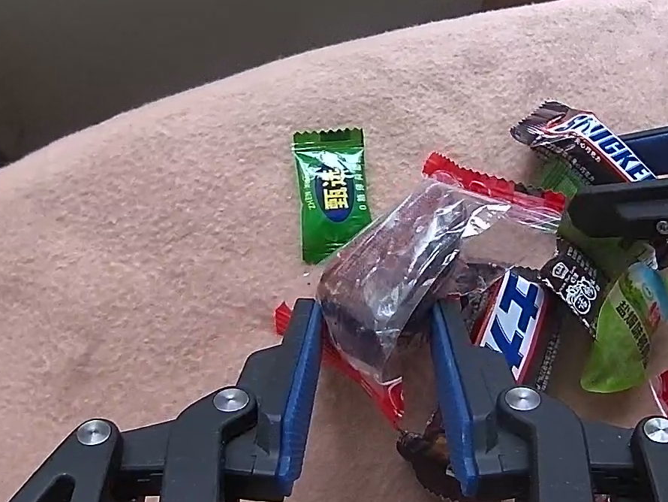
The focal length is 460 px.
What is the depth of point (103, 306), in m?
0.13
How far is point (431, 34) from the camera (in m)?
0.20
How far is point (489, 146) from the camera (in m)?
0.18
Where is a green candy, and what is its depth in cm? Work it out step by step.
Pixel: (329, 159)
Opposite edges: (300, 198), (366, 192)
Span in the image = sqrt((366 - 300)^2 + (198 - 192)^2) = 66 px
Actual span ≈ 2.2 cm
Distance = focal length * actual span / span in the image = 460 * 2.2 / 66 = 15.3 cm
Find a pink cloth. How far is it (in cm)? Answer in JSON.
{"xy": [112, 275], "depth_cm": 13.5}
